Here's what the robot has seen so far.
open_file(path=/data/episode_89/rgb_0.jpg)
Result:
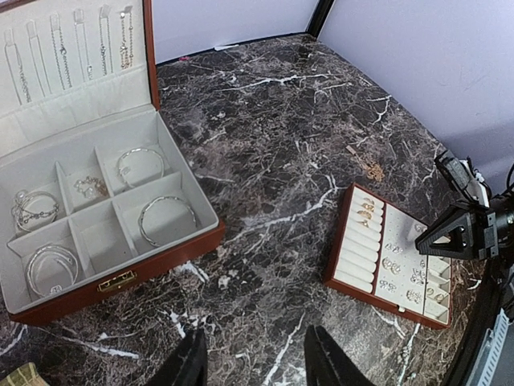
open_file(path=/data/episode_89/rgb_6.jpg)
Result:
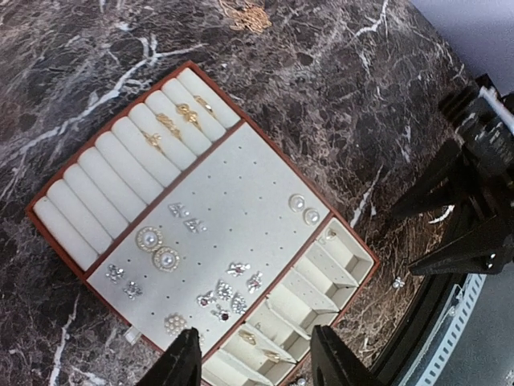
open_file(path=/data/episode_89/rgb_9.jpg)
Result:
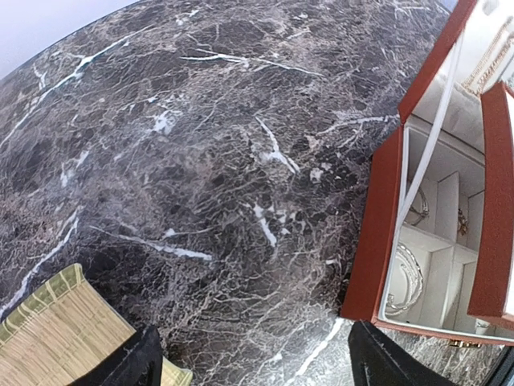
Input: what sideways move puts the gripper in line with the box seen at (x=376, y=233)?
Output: right: 99 mm
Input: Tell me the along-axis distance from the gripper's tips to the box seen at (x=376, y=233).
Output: 114 mm
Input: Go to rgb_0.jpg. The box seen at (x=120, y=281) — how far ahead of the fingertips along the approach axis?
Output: 104 mm
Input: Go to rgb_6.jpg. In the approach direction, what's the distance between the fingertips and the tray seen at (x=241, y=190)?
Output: 101 mm
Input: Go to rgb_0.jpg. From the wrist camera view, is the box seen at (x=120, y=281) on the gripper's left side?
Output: yes
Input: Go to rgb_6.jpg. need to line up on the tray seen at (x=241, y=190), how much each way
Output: left: 9 mm, then up: 17 mm
